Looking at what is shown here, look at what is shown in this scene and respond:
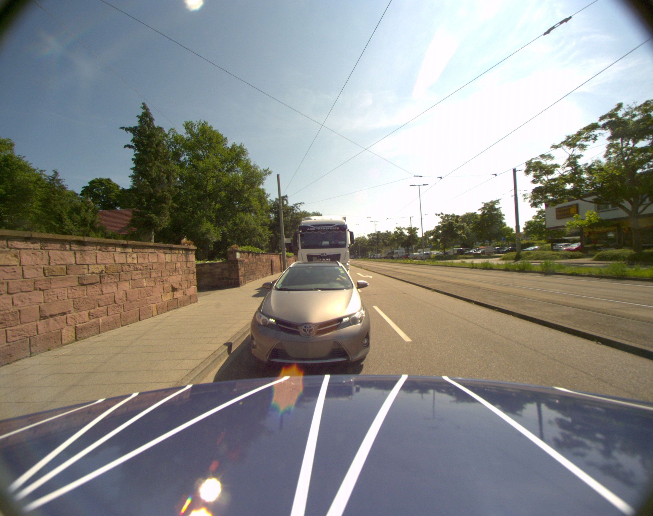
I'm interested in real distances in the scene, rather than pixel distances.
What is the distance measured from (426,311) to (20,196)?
39922mm

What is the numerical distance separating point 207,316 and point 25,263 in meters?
3.55

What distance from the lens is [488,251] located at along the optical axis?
130 feet

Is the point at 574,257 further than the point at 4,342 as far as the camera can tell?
Yes

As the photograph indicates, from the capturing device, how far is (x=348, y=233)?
11.1 m

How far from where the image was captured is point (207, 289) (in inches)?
506

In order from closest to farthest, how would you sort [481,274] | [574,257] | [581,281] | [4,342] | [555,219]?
[4,342]
[581,281]
[481,274]
[574,257]
[555,219]

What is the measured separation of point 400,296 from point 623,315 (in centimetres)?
562

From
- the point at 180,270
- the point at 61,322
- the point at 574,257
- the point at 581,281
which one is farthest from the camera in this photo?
the point at 574,257

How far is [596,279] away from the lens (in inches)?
375

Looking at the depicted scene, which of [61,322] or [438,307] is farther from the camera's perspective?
[438,307]

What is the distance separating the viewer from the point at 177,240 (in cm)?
3480

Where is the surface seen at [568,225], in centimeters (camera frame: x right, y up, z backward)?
(2550, 369, -2431)

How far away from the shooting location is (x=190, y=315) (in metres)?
6.70

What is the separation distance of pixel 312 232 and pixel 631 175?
930 inches

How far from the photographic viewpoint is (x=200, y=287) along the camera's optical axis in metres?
12.9

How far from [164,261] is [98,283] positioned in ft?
6.56

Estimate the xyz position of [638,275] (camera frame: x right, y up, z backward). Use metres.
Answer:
(11.67, -0.54, -8.62)

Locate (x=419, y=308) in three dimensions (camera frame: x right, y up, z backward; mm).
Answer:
(2859, -1497, -7173)

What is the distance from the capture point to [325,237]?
12724 mm

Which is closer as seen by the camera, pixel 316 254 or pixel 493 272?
pixel 316 254

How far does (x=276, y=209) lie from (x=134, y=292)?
32.9 m

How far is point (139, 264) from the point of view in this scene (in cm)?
573
